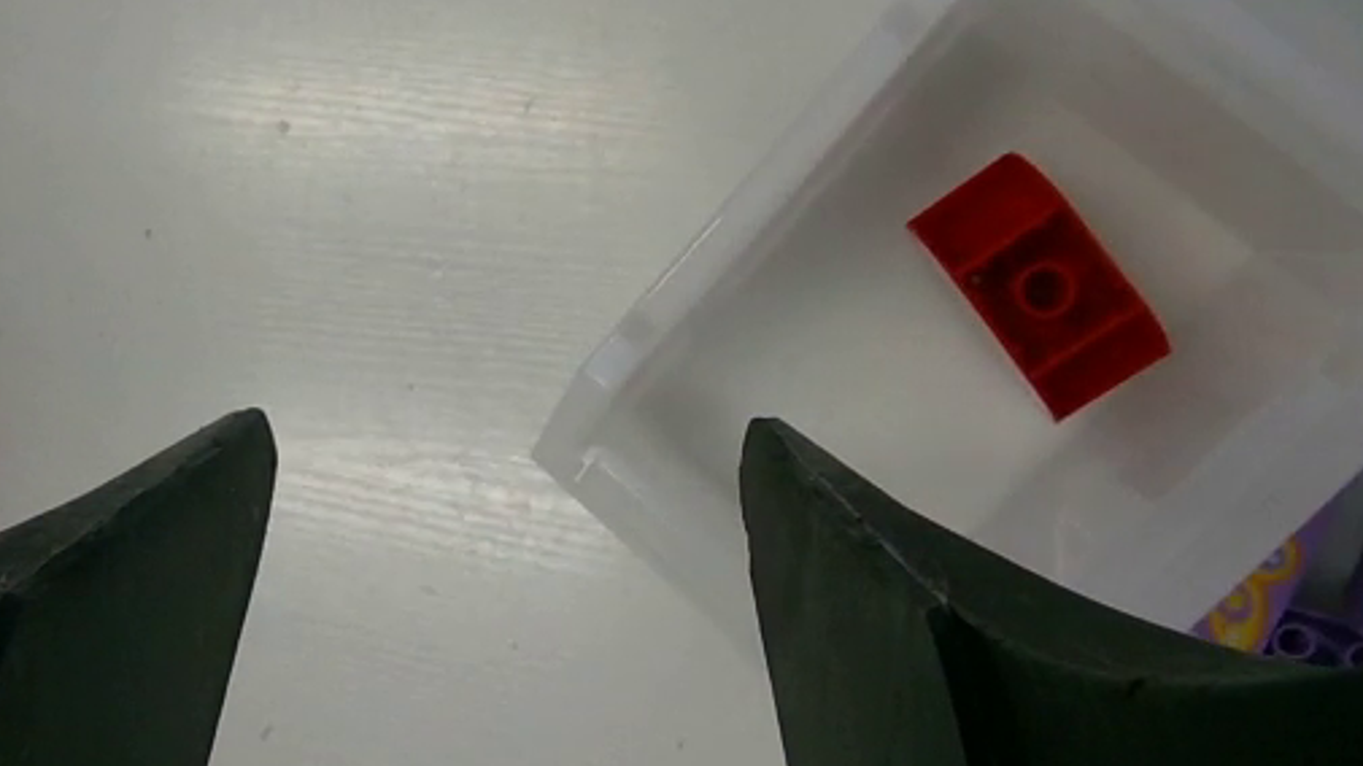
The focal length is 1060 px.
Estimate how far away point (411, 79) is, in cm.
33.3
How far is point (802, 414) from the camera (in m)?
0.30
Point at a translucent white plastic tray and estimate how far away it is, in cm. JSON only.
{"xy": [1151, 17], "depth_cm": 20.7}
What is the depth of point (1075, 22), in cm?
22.2
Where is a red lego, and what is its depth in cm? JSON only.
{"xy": [1072, 322], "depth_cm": 25.0}
